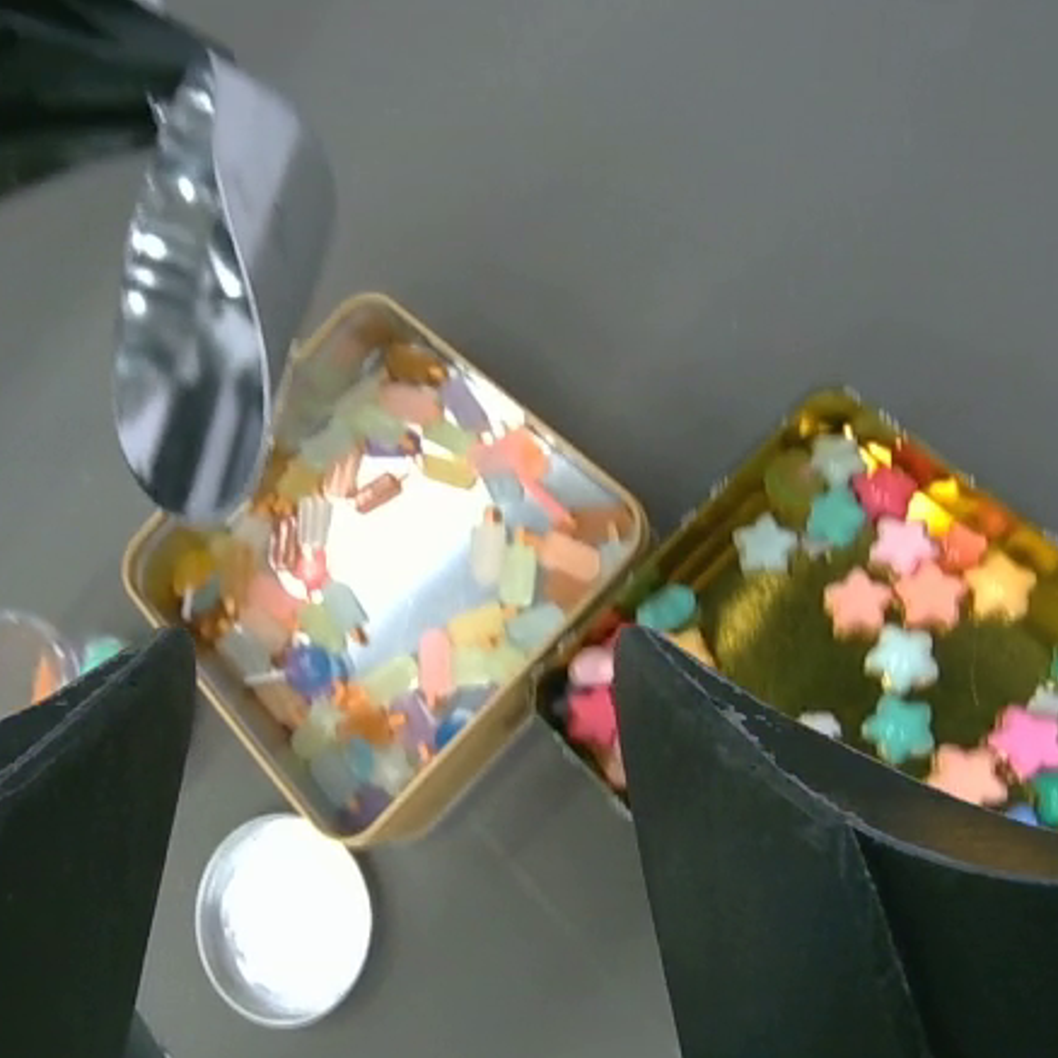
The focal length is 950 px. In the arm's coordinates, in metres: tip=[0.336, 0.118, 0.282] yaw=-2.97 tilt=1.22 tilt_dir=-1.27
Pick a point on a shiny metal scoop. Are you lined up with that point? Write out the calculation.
Shiny metal scoop: pixel (237, 204)
Going straight down, the gripper lands at: (636, 766)
Offset right in the picture ~ -0.029 m
Offset up in the picture ~ 0.083 m
Picture right, in the arm's axes = (cos(yaw), sin(yaw)) = (cos(-2.97), sin(-2.97)) = (-0.985, -0.171)
Picture up, in the arm's axes = (-sin(yaw), cos(yaw)) = (0.171, -0.985)
Move = offset right * picture right + offset up * picture up = -0.029 * (-0.985, -0.171) + 0.083 * (0.171, -0.985) = (0.043, -0.077) m
New position = tip + move = (0.336, 0.118) + (0.043, -0.077) = (0.379, 0.041) m
Distance to move = sqrt(0.043**2 + (-0.077)**2) = 0.088 m
Lined up (within 0.02 m)? 0.088 >= 0.02, so no
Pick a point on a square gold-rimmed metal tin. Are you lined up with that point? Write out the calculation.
Square gold-rimmed metal tin: pixel (404, 554)
Going straight down, the gripper lands at: (636, 766)
Offset right in the picture ~ -0.099 m
Offset up in the picture ~ 0.099 m
Picture right, in the arm's axes = (cos(yaw), sin(yaw)) = (cos(-2.97), sin(-2.97)) = (-0.985, -0.171)
Picture up, in the arm's axes = (-sin(yaw), cos(yaw)) = (0.171, -0.985)
Move = offset right * picture right + offset up * picture up = -0.099 * (-0.985, -0.171) + 0.099 * (0.171, -0.985) = (0.114, -0.081) m
New position = tip + move = (0.336, 0.118) + (0.114, -0.081) = (0.450, 0.037) m
Distance to move = sqrt(0.114**2 + (-0.081)**2) = 0.140 m
Lined up (within 0.02 m)? 0.140 >= 0.02, so no
